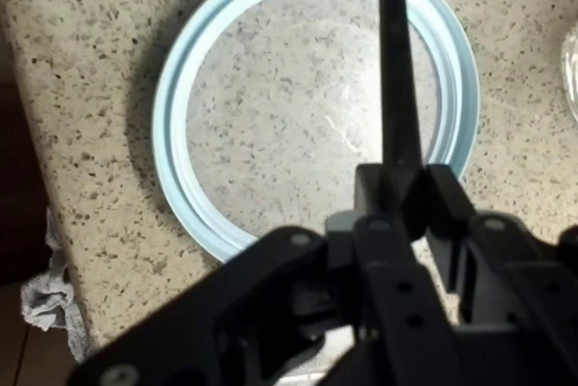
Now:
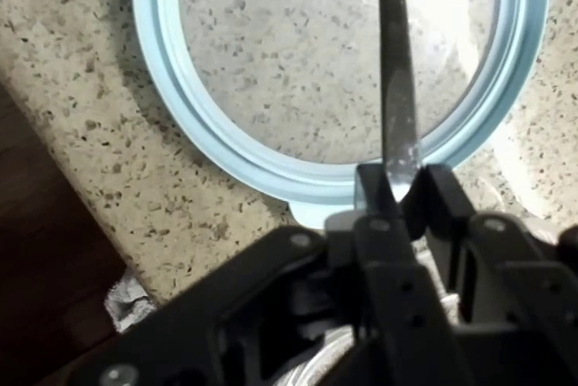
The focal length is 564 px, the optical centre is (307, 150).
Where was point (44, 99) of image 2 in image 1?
[55, 125]
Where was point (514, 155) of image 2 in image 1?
hidden
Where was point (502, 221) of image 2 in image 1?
on the gripper
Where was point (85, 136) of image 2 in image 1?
[77, 164]
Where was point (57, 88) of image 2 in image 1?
[69, 120]
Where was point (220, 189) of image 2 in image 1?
[171, 234]
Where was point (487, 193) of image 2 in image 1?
hidden
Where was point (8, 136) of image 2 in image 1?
out of view
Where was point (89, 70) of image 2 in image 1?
[101, 113]
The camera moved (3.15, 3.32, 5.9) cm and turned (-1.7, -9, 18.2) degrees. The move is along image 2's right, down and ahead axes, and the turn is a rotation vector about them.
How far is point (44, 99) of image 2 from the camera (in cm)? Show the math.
In image 1: (55, 125)
Lens distortion: small
With the camera's turn undone = (55, 125) rotated by (1.7, 9, -18.2) degrees = (156, 172)
Parallax in x = 156 − 44 = 112 px
Pixels from centre = 156 − 307 = -151 px
Depth = (focal length × move right − pixels from centre × move ahead) ÷ parallax = (564 × 3.15 − (-151) × 5.9) ÷ 112 = (1776.6 − (-890.9)) ÷ 112 = 2667.5 ÷ 112 = 23.8 cm
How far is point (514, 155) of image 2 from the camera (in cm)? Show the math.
In image 1: hidden, so can't triangulate
Depth by eye ≈ 29.5 cm
